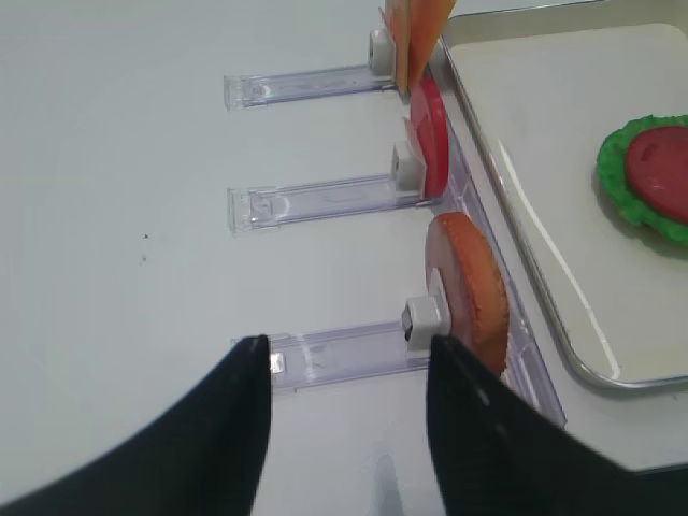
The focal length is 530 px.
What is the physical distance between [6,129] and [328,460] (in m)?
0.403

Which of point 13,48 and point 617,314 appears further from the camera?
point 13,48

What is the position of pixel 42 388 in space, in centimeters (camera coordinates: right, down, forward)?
(-18.7, 9.5, 32.8)

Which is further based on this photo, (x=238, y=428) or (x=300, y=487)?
(x=300, y=487)

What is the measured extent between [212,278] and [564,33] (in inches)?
15.61

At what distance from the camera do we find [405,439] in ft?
0.986

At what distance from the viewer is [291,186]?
0.416 m

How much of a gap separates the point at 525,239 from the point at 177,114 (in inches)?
12.41

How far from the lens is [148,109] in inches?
18.87

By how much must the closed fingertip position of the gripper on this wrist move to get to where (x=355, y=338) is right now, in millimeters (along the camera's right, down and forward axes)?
(5, 39, 216)

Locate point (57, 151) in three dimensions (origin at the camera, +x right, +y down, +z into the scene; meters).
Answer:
(-0.245, -0.070, 0.452)

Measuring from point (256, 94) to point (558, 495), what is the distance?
46.4cm

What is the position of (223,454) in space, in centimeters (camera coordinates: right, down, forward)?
(-1.9, 3.4, 8.2)

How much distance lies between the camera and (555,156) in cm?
41.8

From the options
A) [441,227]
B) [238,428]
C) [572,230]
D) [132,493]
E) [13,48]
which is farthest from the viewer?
[13,48]

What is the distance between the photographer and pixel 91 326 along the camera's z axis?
35.1 centimetres

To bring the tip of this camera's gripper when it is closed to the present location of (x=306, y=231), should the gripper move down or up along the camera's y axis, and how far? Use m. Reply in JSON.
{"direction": "up", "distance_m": 0.030}

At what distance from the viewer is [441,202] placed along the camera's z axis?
0.399 m

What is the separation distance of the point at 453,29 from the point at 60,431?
0.450 m

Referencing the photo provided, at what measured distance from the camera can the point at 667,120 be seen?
1.334 feet

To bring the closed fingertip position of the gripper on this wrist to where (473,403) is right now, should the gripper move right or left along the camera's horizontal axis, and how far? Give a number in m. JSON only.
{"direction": "right", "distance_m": 0.020}

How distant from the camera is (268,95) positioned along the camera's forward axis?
48.2 cm

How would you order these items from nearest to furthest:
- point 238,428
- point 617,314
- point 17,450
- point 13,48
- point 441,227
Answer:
1. point 238,428
2. point 441,227
3. point 17,450
4. point 617,314
5. point 13,48

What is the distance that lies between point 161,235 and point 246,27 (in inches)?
10.48

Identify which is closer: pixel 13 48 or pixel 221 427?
pixel 221 427

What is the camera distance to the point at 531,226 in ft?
1.252

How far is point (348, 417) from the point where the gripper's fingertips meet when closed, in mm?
204
